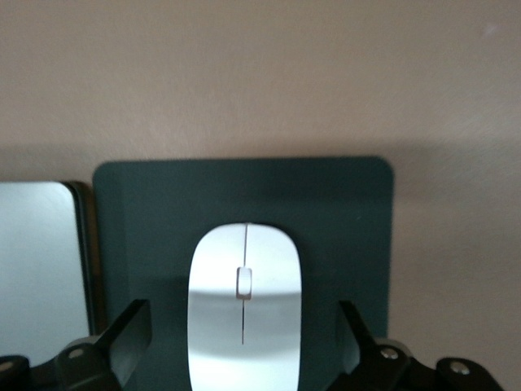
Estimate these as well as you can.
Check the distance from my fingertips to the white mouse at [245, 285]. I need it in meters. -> 0.021 meters
